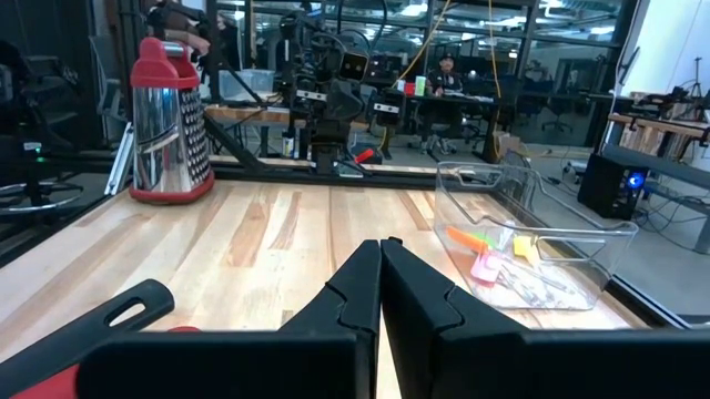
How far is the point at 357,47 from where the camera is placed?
1.945 feet

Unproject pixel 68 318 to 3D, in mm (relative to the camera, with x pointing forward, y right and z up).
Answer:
(339, -269, -114)

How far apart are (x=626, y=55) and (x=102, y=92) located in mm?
5387

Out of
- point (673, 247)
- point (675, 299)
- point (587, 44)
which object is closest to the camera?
point (675, 299)

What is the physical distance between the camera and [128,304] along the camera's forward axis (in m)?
0.173

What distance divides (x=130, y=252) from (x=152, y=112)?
23.0cm

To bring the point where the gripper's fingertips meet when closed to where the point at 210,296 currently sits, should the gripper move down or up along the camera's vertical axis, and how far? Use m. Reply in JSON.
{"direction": "down", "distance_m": 0.087}

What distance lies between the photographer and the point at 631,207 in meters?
3.108

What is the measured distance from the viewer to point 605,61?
415.0 centimetres

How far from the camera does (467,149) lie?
4.487 meters

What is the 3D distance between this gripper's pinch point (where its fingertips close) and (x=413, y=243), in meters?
0.448

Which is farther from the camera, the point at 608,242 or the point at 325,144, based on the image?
the point at 325,144

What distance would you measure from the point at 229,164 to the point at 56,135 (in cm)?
36.2

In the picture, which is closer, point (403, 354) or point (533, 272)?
point (403, 354)

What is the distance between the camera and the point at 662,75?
3569 mm

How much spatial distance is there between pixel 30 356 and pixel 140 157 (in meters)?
0.503

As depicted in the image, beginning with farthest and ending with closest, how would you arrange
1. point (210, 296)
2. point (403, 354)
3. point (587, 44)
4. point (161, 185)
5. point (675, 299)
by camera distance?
point (587, 44) > point (675, 299) > point (161, 185) > point (210, 296) > point (403, 354)

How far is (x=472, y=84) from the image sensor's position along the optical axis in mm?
4332

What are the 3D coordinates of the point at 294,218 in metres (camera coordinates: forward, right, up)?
(0.595, -0.095, -0.034)

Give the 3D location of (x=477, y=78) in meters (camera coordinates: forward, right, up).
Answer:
(4.319, 1.494, 1.441)

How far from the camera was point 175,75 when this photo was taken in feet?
1.811

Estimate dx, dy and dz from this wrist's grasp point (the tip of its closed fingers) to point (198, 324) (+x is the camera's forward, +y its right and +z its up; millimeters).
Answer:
(238, -160, -103)

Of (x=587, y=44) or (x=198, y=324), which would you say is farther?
(x=587, y=44)

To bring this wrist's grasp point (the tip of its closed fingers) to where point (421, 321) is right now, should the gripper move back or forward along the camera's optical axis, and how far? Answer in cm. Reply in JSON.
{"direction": "back", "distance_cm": 4.3}

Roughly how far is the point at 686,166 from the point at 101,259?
3832 millimetres

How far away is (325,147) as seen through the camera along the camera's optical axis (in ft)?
2.464

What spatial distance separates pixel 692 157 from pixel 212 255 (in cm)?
399.8
